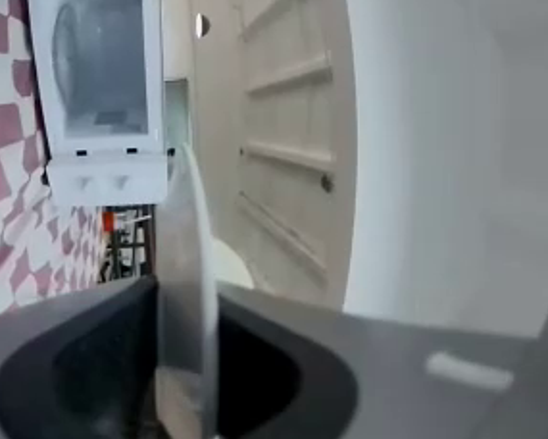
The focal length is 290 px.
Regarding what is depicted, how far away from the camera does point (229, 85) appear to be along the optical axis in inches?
210.93

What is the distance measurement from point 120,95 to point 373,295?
2257 millimetres

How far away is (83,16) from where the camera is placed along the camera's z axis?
354mm

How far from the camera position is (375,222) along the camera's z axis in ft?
6.815

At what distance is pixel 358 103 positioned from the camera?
5.711ft

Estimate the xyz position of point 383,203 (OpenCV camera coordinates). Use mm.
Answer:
(726, -88, 2051)

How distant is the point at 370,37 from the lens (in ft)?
5.403

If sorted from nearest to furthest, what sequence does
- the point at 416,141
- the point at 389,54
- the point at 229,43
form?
the point at 389,54
the point at 416,141
the point at 229,43

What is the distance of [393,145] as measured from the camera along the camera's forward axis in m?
1.941

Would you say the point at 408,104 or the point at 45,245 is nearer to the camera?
the point at 45,245

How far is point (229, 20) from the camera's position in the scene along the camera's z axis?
4825 mm

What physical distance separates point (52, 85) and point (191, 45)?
5.345 m

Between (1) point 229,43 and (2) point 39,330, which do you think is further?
(1) point 229,43

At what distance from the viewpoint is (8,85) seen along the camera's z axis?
289 millimetres

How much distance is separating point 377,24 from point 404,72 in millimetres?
359

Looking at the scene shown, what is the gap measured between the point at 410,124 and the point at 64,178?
81.34 inches

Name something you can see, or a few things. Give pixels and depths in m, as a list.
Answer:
- dish (189, 299): 0.099 m

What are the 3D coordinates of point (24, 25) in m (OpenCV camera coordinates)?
(-0.428, -0.335, 0.303)
